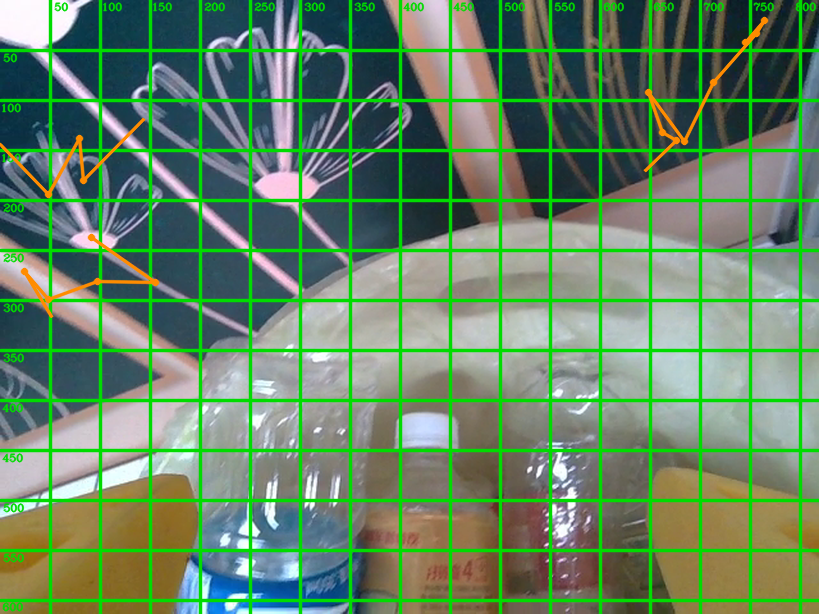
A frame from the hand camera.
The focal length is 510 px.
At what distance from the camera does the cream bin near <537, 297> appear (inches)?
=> 8.7
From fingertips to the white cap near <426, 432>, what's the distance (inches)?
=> 5.2
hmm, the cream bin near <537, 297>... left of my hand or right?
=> right
